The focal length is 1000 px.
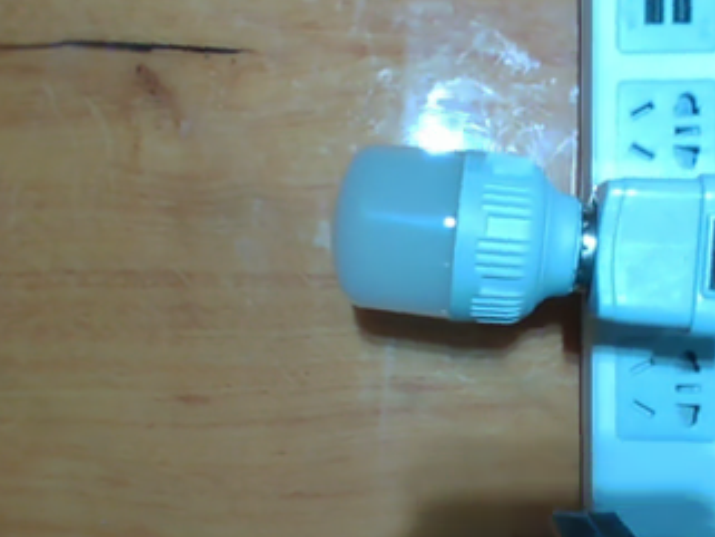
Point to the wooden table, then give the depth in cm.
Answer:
[23,346], 37.2 cm

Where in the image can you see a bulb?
(582, 252)

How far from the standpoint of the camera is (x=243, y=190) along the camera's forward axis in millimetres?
368

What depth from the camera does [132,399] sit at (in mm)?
367

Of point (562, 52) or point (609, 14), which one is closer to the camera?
point (609, 14)

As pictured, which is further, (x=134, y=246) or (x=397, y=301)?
(x=134, y=246)

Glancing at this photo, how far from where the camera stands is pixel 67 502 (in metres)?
0.367

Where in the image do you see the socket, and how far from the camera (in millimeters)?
[702,366], 315 millimeters

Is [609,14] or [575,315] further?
[575,315]

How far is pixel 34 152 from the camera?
14.82 inches

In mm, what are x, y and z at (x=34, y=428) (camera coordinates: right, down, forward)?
(-116, 58, 370)

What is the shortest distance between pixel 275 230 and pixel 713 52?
0.161m

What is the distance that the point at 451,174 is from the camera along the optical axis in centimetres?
27.4

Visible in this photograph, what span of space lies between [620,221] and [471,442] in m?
0.120

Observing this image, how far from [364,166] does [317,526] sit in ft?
0.468

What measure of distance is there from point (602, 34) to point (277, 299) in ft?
0.473

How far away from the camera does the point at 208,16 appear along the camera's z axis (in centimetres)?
37.3

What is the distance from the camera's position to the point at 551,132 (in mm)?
358

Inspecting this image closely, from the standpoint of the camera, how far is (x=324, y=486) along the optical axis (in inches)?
14.12

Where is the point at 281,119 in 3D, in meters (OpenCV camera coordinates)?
(-0.027, -0.054, 0.368)
